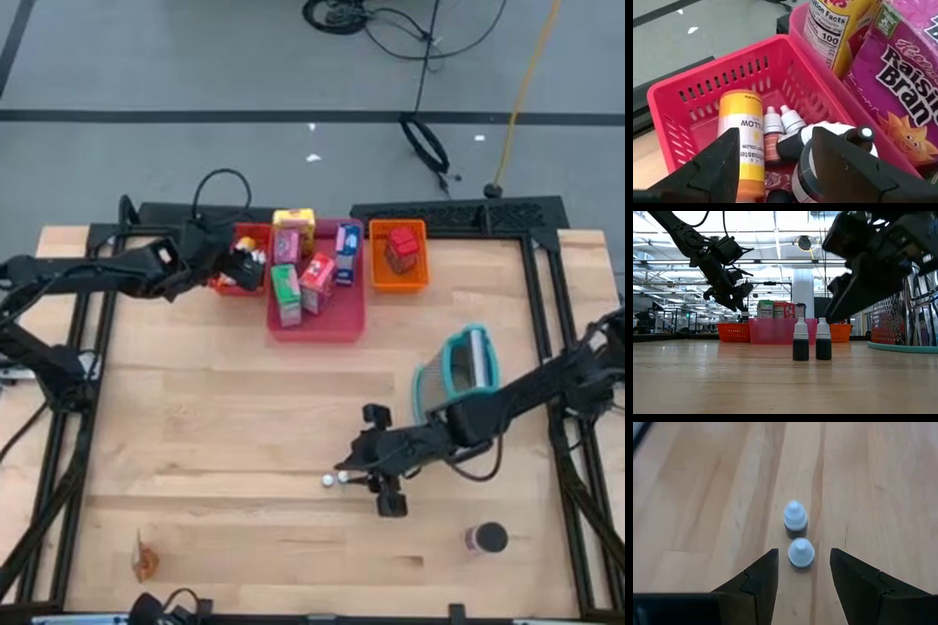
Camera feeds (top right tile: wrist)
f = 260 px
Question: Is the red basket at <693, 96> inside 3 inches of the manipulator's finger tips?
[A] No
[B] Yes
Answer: A

